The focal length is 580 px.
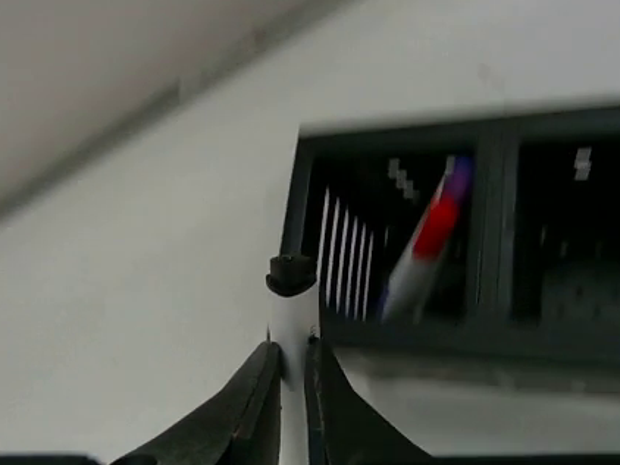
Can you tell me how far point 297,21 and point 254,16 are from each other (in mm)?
37

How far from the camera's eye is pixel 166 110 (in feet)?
1.734

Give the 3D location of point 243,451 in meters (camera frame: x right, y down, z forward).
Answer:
(-0.009, 0.030, 0.078)

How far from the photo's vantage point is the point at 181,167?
494mm

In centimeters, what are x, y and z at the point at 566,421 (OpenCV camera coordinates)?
(13.8, 10.2, 30.3)

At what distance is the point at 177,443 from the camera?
0.265 feet

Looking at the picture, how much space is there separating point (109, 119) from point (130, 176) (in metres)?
0.066

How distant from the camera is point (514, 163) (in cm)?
23.0

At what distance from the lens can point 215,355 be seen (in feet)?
1.361

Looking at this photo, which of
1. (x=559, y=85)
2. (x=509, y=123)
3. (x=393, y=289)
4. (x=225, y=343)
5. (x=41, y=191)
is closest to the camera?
(x=509, y=123)

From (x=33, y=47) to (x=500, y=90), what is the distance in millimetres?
346

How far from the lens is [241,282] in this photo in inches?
16.80

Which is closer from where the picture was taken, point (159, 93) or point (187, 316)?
point (187, 316)

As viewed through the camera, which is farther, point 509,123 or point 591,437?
point 591,437

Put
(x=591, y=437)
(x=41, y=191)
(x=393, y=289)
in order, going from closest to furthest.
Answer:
(x=393, y=289)
(x=591, y=437)
(x=41, y=191)

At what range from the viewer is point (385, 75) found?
43.5 centimetres

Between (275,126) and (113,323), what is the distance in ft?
0.673

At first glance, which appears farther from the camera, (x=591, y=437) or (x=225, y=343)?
(x=225, y=343)

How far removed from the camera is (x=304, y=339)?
13.7 cm

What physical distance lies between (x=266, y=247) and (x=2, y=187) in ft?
1.002

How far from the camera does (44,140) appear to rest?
537 mm

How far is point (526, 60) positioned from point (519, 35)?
2.1 centimetres

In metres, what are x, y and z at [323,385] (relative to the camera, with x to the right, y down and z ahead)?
(0.003, 0.029, 0.107)
